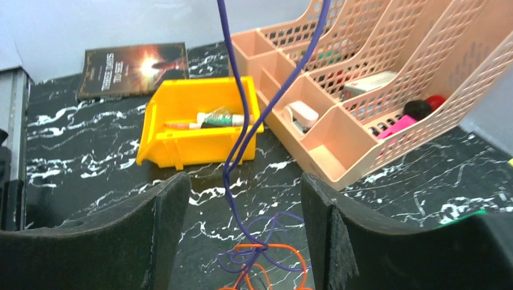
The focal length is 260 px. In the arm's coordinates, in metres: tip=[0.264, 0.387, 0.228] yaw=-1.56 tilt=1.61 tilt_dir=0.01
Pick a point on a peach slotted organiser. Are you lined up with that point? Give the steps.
Peach slotted organiser: pixel (440, 41)
Where the gripper would land if lowered straight down: (242, 283)
Offset right in the image ≈ 0.296 m
Offset up in the image ≈ 0.297 m
Image right, in the arm's axes = (cos(yaw), sin(yaw)) = (cos(-1.56), sin(-1.56)) = (0.011, -1.000)
Image up, in the arm's axes = (-sin(yaw), cos(yaw)) = (1.000, 0.011)
Move = offset right × image right + offset up × image up = 0.296 × (0.011, -1.000) + 0.297 × (1.000, 0.011) = (0.300, -0.293) m
Target = tip + move = (0.264, 0.387) + (0.300, -0.293) = (0.564, 0.094) m
Distance to move = √(0.300² + (-0.293)²) = 0.419 m
Lined up (within 0.02 m)? 0.419 ≥ 0.02, so no
